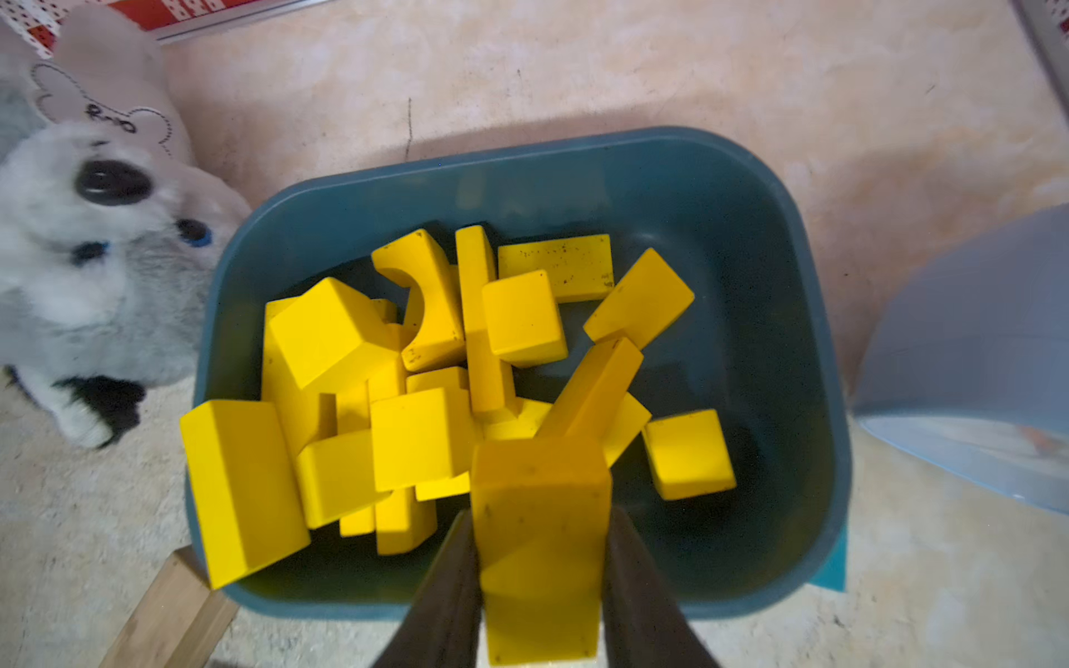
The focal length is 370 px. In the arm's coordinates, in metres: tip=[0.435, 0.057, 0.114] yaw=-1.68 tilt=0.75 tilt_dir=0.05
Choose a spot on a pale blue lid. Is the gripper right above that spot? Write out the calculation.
Pale blue lid: pixel (972, 358)
Spot straight below the gripper: (540, 542)
Error right in the picture ≈ 0.136 m
Error up in the picture ≈ 0.048 m
Picture right, in the arm's axes = (cos(yaw), sin(yaw)) = (cos(-1.68), sin(-1.68)) = (-0.109, -0.994)
Picture up, in the arm's axes = (-sin(yaw), cos(yaw)) = (0.994, -0.109)
Move = error right * picture right + error up * picture up = 0.136 * (-0.109, -0.994) + 0.048 * (0.994, -0.109) = (0.033, -0.140) m
Target = tip + move = (0.435, 0.057) + (0.033, -0.140) = (0.468, -0.083) m
Distance to move = sqrt(0.033^2 + (-0.140)^2) = 0.144 m
Lined up (within 0.02 m)? 0.144 >= 0.02, so no
